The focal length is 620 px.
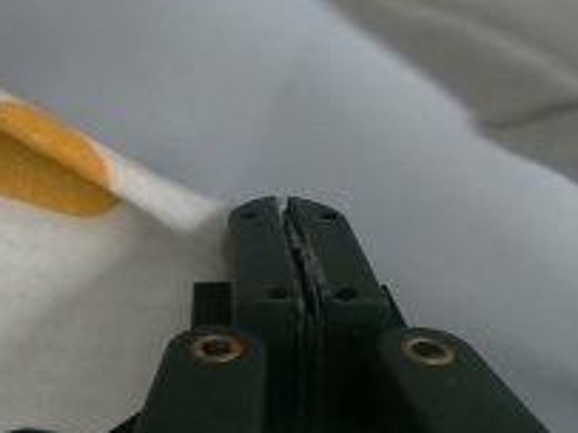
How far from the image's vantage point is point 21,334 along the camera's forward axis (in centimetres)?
10.9

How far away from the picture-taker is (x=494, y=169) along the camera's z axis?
0.23 metres

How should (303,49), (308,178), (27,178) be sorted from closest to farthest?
(27,178) < (308,178) < (303,49)

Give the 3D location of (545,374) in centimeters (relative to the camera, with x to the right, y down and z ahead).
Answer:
(7.9, 4.9, 20.1)

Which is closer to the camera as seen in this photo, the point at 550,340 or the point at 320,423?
the point at 320,423

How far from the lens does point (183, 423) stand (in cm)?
6.0

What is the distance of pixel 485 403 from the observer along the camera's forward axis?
6.5 centimetres

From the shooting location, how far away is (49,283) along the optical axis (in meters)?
0.12

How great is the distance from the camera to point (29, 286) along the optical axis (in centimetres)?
11.3

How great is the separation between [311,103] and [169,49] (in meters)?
0.05

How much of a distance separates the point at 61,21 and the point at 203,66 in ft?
0.13

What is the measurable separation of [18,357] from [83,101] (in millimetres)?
62

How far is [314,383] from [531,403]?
0.13 meters

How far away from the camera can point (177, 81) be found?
6.31 inches

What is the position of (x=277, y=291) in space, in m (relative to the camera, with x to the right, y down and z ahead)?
(-0.002, 0.011, 0.087)

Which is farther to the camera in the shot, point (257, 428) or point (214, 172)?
point (214, 172)

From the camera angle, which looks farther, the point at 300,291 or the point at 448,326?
the point at 448,326

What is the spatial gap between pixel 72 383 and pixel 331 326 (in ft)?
0.19

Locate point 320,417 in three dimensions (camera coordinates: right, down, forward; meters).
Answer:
(0.004, 0.027, 0.084)

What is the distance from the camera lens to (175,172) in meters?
0.15

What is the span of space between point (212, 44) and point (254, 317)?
11.1 cm

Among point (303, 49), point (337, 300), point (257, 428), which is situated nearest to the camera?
point (257, 428)

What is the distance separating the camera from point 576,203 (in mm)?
256
